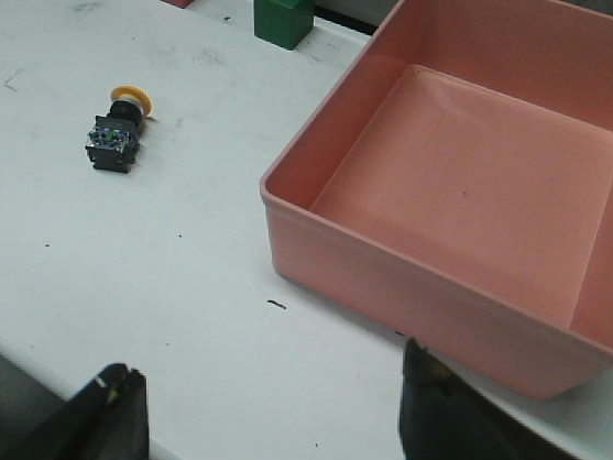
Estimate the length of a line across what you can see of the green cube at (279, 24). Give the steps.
Real size ≈ 6.3 cm
Edges: (254, 24), (313, 24)
Size in the image = 313 − 254 = 59 px
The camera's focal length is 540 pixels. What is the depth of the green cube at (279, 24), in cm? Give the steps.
Distance = focal length × real size ÷ size in the image = 540 × 6.3 ÷ 59 = 57.7 cm
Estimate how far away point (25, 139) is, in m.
0.51
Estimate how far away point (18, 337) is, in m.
0.40
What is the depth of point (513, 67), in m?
0.52
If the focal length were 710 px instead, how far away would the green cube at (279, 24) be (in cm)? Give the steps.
Distance = focal length × real size ÷ size in the image = 710 × 6.3 ÷ 59 = 75.8 cm
